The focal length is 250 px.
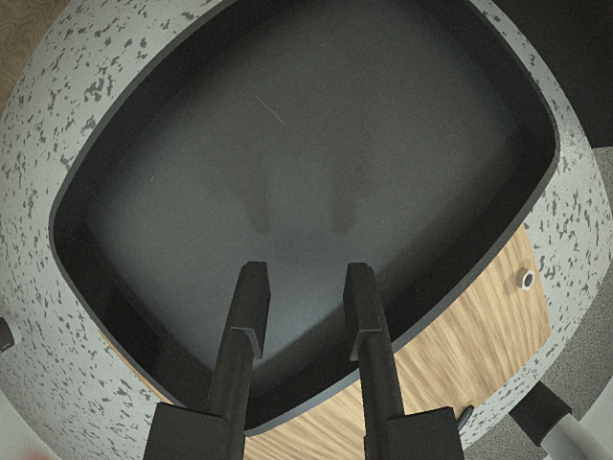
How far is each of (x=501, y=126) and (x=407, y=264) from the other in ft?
0.41

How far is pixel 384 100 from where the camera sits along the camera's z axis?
0.13 metres

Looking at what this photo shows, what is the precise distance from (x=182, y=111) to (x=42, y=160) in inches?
6.59

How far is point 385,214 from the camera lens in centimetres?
14.0

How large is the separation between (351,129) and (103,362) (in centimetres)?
28.3

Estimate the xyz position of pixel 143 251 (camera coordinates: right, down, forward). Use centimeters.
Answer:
(-10.8, 1.4, 14.2)

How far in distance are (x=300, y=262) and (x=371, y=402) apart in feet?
0.30

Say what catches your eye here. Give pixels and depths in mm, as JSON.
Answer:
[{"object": "plug", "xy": [465, 417], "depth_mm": 160}, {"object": "nut", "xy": [521, 278], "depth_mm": 143}, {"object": "tray", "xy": [300, 186], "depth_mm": 138}]

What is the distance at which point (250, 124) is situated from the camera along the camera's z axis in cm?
13.3

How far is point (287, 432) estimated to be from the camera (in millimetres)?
166

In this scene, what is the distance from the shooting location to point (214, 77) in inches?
5.04

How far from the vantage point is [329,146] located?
135 mm

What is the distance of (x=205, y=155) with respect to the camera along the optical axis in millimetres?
135

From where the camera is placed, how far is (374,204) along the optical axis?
13.9 centimetres

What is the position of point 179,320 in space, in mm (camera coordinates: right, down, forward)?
(-86, 61, 148)

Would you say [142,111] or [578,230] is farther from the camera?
[578,230]

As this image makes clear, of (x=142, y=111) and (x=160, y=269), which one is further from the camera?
(x=160, y=269)
